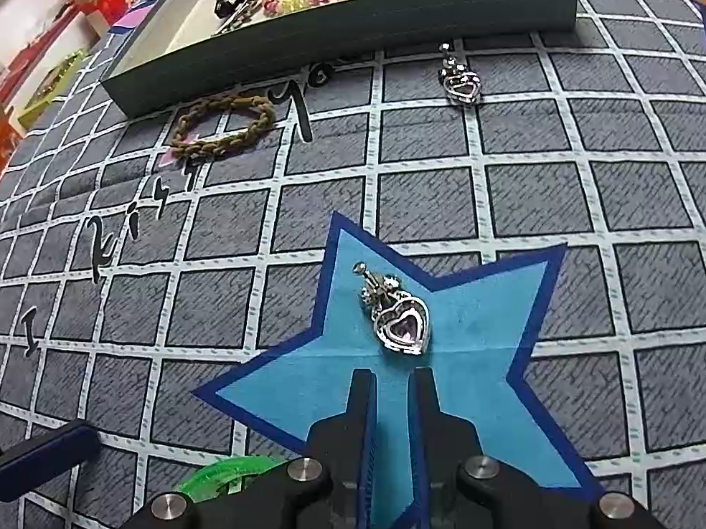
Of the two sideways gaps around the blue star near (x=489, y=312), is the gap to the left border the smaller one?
no
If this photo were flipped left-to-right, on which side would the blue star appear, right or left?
left
